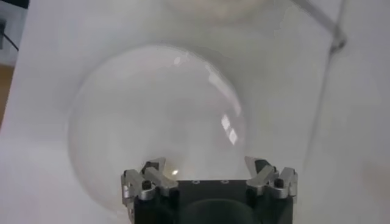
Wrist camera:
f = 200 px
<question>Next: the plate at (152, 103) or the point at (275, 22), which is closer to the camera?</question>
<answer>The plate at (152, 103).</answer>
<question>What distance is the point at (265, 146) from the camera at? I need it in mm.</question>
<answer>431 millimetres.</answer>
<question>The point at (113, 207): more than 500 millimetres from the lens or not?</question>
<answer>No.</answer>
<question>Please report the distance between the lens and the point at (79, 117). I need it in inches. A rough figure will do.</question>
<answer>13 inches.</answer>
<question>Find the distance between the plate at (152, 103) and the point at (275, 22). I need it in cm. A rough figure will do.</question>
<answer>31 centimetres.</answer>
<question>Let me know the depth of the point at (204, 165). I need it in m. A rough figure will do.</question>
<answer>0.39 metres.</answer>
